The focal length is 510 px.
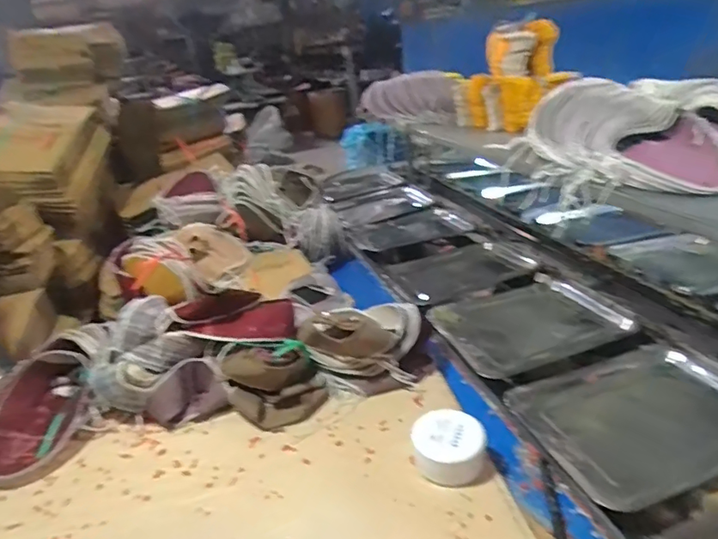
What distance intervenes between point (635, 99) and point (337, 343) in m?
0.67

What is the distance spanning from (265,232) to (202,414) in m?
0.69

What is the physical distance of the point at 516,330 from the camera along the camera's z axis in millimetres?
1117

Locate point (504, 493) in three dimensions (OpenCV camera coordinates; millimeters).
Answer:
(202, 312, 712)

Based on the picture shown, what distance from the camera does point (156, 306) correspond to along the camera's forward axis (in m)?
1.02

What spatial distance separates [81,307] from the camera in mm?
1439

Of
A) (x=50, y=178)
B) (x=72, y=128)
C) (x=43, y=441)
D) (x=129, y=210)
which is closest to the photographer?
(x=43, y=441)

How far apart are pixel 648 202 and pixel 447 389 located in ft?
1.49

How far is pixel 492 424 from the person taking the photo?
0.86 metres

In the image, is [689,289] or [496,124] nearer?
[689,289]

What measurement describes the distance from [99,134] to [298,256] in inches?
29.37

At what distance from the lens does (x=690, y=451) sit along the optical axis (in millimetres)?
763

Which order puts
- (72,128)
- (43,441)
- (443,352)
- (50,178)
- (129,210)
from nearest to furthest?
(43,441), (443,352), (50,178), (72,128), (129,210)

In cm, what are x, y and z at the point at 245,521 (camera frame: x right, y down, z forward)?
(-15.9, 35.3, 71.7)

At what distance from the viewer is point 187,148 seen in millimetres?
1926

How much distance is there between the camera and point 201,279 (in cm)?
118.6

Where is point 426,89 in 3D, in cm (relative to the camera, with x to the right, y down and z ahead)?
(21.7, -58.0, 165.1)

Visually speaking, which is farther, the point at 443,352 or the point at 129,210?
the point at 129,210

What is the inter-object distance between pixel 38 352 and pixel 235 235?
62.9 centimetres

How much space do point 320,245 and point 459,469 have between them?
0.83 meters

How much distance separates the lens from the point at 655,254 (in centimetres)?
141.2

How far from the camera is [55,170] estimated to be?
133.8cm

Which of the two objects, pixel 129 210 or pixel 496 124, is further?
pixel 129 210
